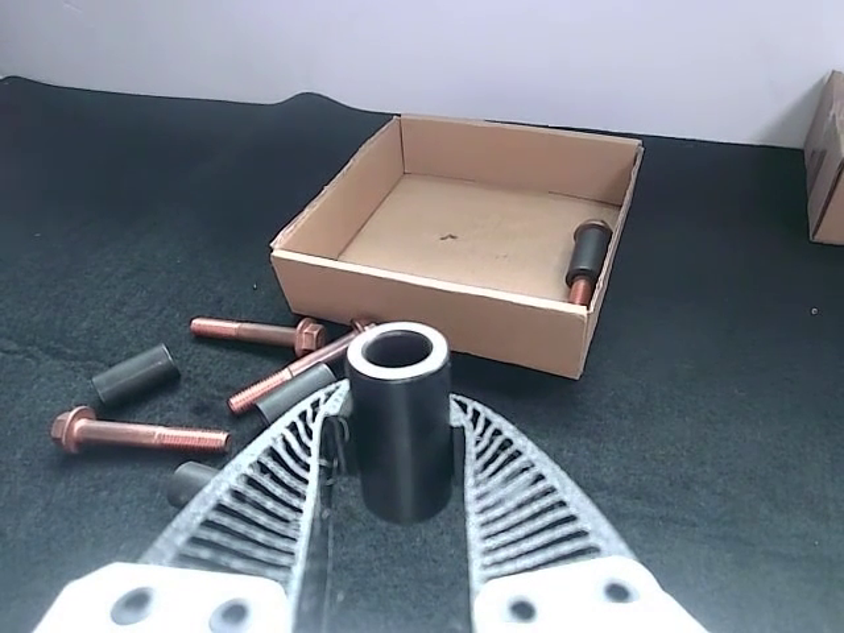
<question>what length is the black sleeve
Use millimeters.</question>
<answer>42</answer>
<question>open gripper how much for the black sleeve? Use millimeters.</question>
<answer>20</answer>
